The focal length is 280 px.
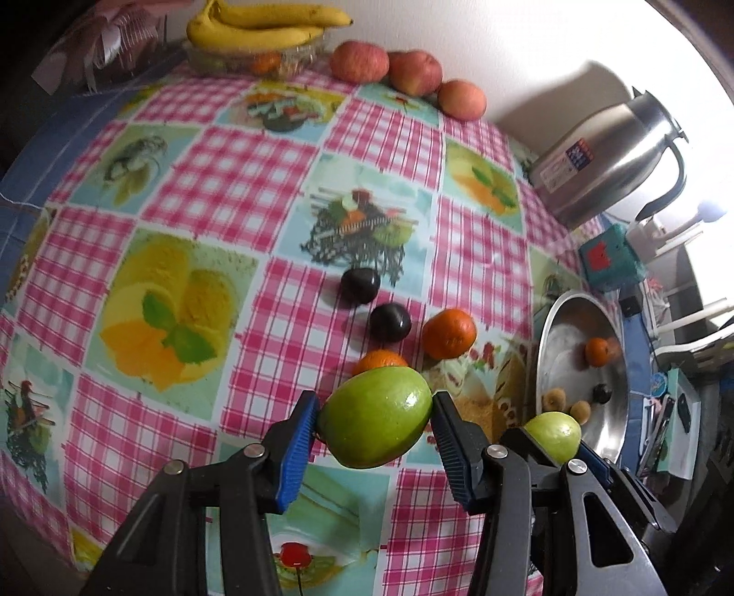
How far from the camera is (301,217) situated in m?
0.201

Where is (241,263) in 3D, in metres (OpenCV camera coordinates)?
(-0.090, -0.041, 0.178)

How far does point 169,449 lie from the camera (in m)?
0.131

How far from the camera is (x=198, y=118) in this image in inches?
7.51

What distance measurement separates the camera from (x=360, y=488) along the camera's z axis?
0.536 ft

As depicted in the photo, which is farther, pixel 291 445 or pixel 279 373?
pixel 279 373

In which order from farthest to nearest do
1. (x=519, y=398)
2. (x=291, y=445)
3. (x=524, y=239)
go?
1. (x=524, y=239)
2. (x=519, y=398)
3. (x=291, y=445)

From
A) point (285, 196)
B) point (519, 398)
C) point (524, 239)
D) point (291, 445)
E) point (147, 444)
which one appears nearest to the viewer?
point (291, 445)

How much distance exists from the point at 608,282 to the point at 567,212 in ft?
0.386

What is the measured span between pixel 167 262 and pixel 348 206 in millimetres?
148

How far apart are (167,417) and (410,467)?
0.547 feet

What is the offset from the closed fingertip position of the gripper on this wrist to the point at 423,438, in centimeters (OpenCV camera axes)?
(3.7, 4.7, 5.7)

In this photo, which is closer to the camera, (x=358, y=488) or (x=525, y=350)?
(x=358, y=488)

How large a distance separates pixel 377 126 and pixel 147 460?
1.189 ft

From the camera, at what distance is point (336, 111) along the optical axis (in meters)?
0.244

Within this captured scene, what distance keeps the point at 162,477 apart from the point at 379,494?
0.482 ft

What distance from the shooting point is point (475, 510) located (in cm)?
6.2

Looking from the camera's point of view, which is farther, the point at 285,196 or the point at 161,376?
the point at 285,196

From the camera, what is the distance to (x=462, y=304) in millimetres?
227

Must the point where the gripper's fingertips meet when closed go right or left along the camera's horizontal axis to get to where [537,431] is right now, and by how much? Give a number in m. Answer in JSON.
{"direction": "right", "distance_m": 0.093}

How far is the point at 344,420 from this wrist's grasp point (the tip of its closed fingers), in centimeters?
3.5

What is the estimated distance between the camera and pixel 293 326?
18.0 cm

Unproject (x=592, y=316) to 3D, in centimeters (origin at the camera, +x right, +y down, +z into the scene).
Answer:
(27.1, -0.9, 26.9)

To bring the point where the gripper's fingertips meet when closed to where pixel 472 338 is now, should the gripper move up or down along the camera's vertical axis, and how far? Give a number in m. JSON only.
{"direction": "up", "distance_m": 0.025}

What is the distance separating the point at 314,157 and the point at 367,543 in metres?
0.311

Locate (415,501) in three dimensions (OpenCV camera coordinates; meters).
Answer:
(0.031, 0.128, 0.171)

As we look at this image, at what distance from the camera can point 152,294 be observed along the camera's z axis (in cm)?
15.1
